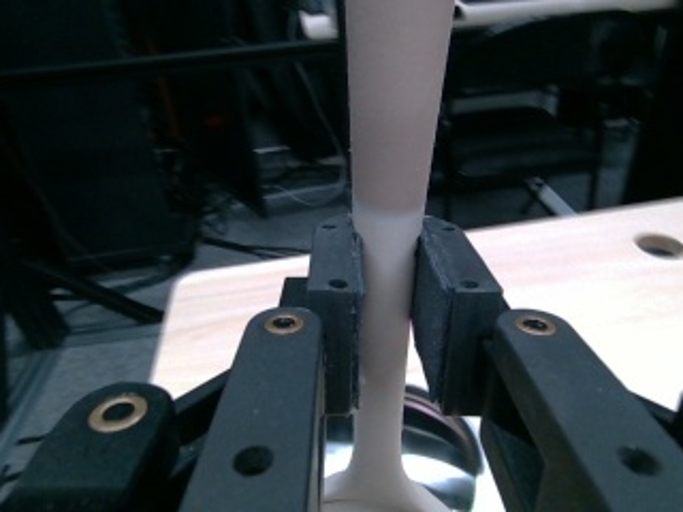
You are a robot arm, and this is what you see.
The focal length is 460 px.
<question>checking depth order, the round metal cup @ (449, 446) or the pale spatula @ (398, 129) nearer the camera?</question>
<answer>the pale spatula</answer>
<question>Camera-to-spot at pixel (312, 380) range? Give it in mm.</question>
<answer>62 mm</answer>
<question>How far apart are the pale spatula @ (398, 129) and the round metal cup @ (449, 446) in real space, point to point? Give it in mm.</question>
<answer>302 mm</answer>
<question>farther from camera: the spot at pixel (425, 267) or the spot at pixel (532, 33)?</question>
<answer>the spot at pixel (532, 33)</answer>
